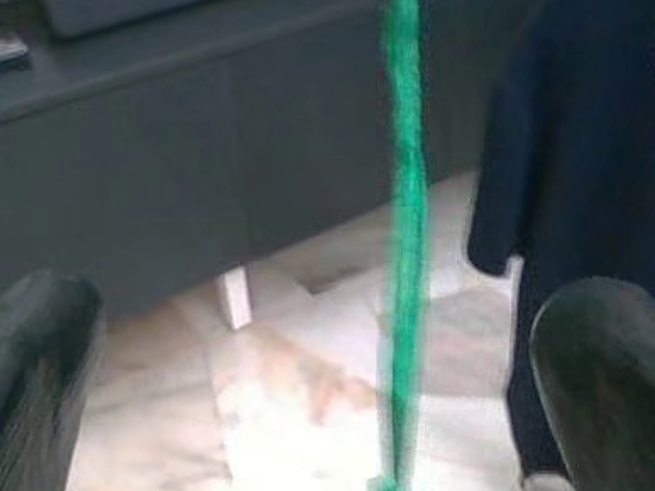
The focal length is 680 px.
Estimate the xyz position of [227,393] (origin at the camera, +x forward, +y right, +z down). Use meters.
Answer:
(1.072, -0.158, 0.238)

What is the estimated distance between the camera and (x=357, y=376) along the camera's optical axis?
3.565 ft

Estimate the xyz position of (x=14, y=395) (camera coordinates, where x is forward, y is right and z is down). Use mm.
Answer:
(66, -32, 15)

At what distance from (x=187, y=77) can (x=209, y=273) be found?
282 mm

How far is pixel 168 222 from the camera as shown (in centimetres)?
87.5

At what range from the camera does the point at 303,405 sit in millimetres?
1044

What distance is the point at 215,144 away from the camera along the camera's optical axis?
0.862 meters

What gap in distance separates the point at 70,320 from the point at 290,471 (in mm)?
920

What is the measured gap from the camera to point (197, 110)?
32.50 inches

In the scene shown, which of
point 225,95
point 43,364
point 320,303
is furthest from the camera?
point 320,303

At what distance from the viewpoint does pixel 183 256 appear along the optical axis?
914 mm

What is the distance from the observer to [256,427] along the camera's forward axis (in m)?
1.015

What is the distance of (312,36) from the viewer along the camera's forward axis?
86.4cm

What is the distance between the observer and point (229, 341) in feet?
3.834

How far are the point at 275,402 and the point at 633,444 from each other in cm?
100.7

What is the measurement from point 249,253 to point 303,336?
24.7cm

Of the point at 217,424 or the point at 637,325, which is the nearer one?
the point at 637,325

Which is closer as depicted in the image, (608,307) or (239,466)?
(608,307)

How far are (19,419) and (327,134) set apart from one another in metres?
0.902

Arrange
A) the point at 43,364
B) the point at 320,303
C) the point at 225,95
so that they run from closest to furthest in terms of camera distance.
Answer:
the point at 43,364 → the point at 225,95 → the point at 320,303

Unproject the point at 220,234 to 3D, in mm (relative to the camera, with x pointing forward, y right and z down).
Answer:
(932, -145, -14)

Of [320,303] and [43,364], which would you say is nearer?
[43,364]
